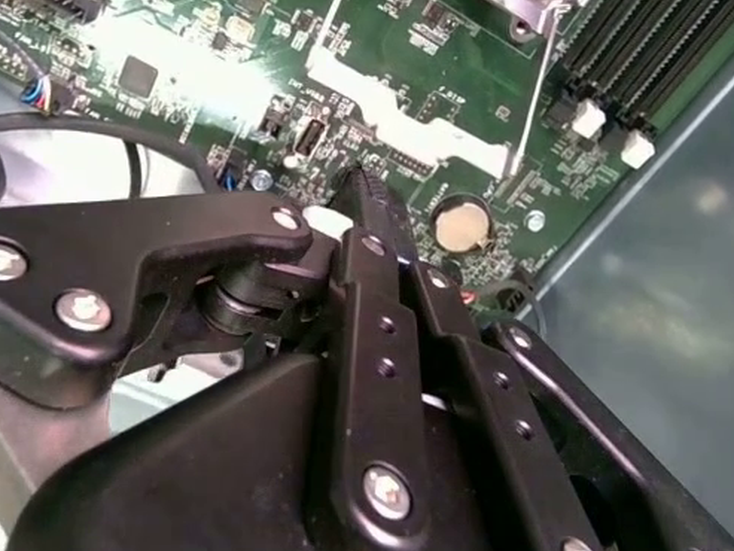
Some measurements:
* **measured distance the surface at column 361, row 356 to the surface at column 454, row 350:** 1 inch
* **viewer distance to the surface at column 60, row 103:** 8 inches
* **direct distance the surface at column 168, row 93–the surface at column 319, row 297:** 4 inches
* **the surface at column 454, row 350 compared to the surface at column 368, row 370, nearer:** the surface at column 368, row 370
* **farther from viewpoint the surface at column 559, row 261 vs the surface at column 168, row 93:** the surface at column 559, row 261
